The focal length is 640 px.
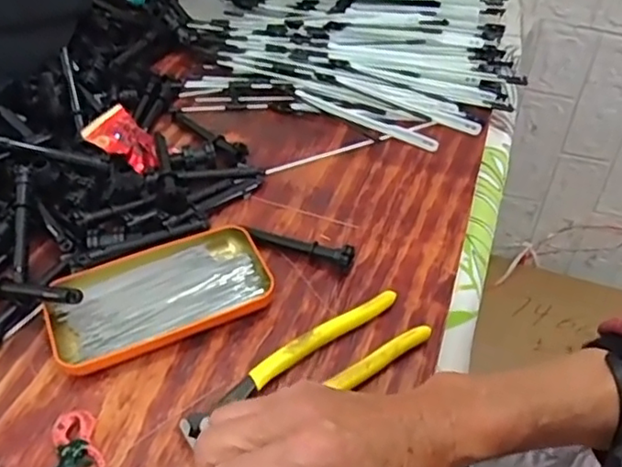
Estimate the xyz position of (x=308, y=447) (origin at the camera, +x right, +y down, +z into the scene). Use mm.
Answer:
(-1, 101, 302)

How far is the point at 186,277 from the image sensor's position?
0.462 meters

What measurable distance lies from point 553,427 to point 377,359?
0.369 ft

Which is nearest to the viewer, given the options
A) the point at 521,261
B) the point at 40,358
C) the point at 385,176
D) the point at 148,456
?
the point at 148,456

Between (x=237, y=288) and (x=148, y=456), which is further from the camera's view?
(x=237, y=288)

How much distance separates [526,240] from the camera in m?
1.123

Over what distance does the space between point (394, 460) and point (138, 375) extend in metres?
0.181

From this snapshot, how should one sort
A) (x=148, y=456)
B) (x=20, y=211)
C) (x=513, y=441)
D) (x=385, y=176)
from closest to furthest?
(x=513, y=441) < (x=148, y=456) < (x=20, y=211) < (x=385, y=176)

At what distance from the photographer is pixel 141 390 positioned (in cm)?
40.5

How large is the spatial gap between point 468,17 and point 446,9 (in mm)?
26

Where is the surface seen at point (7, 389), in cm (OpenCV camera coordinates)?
(-18.7, 9.7, 40.5)

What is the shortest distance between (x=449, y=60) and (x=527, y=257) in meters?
0.591

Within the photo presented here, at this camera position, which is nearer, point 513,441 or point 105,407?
point 513,441

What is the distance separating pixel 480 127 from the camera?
0.583m

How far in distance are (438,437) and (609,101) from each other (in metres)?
0.743

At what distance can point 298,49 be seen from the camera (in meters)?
0.649

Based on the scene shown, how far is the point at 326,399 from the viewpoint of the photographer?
0.335 m

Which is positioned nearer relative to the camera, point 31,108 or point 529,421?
point 529,421

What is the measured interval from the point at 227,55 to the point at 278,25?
0.298ft

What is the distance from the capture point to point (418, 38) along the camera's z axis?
2.156ft

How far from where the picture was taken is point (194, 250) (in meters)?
0.473

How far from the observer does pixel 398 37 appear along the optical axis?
2.173 ft

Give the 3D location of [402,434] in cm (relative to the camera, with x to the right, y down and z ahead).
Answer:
(4.7, 10.2, 32.3)
